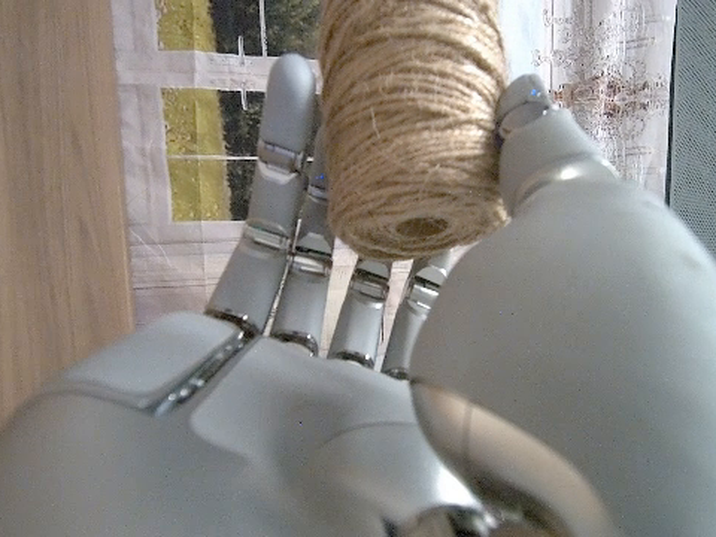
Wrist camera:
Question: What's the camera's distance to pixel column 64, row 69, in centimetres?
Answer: 33.6

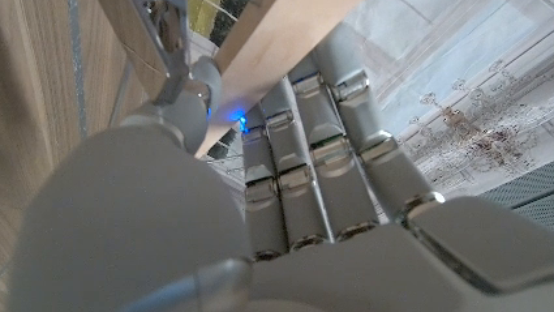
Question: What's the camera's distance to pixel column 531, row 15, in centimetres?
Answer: 48.1

